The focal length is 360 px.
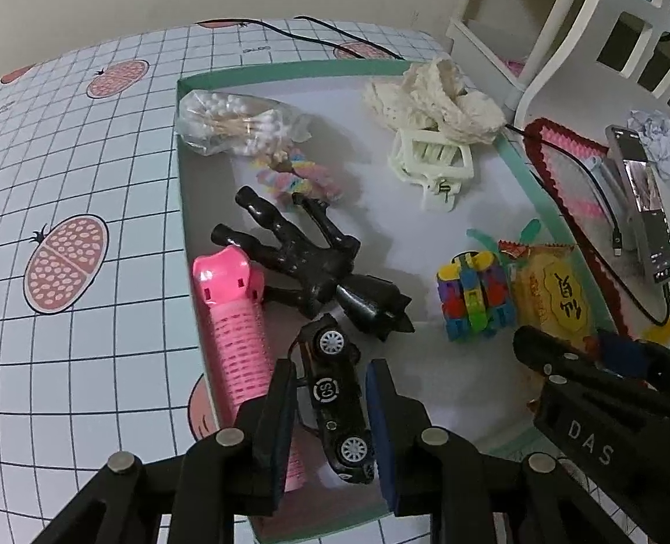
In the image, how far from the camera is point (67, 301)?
0.528 feet

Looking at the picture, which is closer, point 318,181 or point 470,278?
point 470,278

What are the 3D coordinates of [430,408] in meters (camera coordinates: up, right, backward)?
(-0.067, 0.048, -0.164)

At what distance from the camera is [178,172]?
0.18 m

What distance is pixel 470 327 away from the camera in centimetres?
16.7

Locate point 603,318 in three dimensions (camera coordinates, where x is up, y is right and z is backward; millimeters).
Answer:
(-28, 172, -181)

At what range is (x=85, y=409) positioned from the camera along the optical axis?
0.449ft

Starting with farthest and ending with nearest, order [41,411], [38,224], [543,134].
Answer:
[543,134] > [38,224] > [41,411]

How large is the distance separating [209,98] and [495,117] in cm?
18.1

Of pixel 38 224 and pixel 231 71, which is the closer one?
pixel 38 224

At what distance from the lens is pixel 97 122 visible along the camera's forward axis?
0.23m

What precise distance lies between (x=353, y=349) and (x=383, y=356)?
3.5 cm

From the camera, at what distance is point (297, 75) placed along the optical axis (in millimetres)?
253

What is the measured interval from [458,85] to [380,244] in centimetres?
14.3

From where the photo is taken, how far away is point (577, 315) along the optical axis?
0.15m

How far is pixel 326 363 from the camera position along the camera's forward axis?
0.14 meters

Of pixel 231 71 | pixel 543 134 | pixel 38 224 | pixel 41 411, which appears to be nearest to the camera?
pixel 41 411

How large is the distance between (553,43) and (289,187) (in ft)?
1.15

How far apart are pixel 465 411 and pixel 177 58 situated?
38.3cm

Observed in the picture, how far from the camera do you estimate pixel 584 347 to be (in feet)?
0.49

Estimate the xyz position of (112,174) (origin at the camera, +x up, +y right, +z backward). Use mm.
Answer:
(69, -153, -207)

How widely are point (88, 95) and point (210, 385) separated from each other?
306 millimetres
